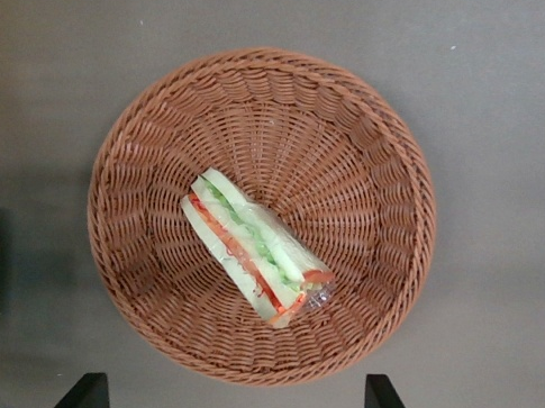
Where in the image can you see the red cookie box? I can't tell, because I don't see any red cookie box.
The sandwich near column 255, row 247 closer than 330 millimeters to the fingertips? Yes
